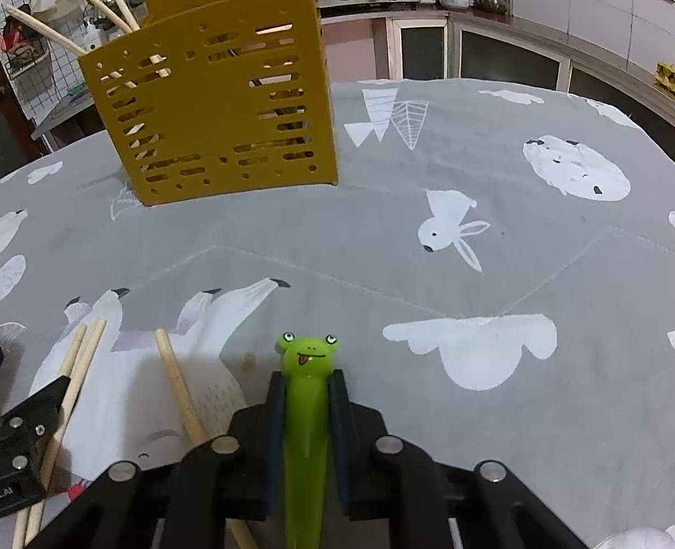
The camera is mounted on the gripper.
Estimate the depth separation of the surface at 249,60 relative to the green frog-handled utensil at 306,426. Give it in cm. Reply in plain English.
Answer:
The front-to-back separation from the green frog-handled utensil at 306,426 back to the surface at 249,60 is 5.4 cm.
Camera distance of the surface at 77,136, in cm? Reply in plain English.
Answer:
The depth of the surface at 77,136 is 78.0 cm.
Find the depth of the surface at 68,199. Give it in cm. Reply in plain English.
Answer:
From where the picture was taken, the surface at 68,199 is about 26.0 cm away.
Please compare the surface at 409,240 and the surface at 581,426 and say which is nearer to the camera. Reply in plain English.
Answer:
Of the two, the surface at 409,240 and the surface at 581,426, the one nearest the camera is the surface at 581,426.
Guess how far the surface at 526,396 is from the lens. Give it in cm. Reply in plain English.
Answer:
From the viewpoint of this photo, the surface at 526,396 is 11.8 cm away.
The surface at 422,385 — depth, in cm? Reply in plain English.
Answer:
Measured from the camera, the surface at 422,385 is 12.7 cm away.
